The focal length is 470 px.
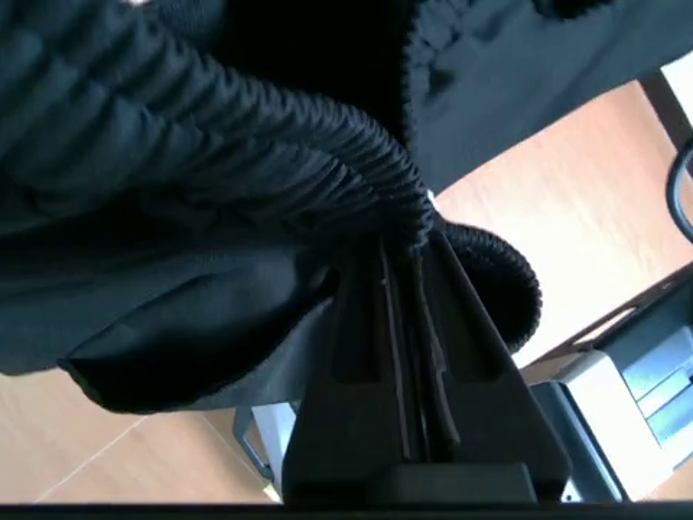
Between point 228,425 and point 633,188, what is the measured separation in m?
1.43

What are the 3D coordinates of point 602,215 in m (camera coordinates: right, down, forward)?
(0.816, -0.141, 1.471)

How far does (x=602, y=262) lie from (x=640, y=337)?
117.9 centimetres

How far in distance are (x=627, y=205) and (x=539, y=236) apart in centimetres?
33.0

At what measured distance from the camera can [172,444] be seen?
122.8cm

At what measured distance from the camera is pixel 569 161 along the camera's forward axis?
4.753 ft

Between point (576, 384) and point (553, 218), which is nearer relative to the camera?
point (576, 384)

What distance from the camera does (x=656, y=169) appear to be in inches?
59.00

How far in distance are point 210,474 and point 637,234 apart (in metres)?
1.47

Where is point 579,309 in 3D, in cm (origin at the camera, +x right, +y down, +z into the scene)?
(73.8, 15.8, 146.6)

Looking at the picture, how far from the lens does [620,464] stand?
0.42 metres

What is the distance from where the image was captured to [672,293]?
1.423 ft

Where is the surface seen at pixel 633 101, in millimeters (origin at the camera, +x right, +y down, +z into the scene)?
(925, -511, 1483)

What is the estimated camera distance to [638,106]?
1486 millimetres

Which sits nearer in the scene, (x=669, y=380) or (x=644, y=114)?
(x=669, y=380)

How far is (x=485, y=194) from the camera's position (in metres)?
1.41

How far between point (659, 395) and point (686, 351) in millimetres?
49

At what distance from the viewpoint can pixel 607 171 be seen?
4.826 feet

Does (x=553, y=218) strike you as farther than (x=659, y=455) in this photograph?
Yes

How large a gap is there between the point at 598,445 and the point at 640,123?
1.42 m

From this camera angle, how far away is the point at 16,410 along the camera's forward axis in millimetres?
1170
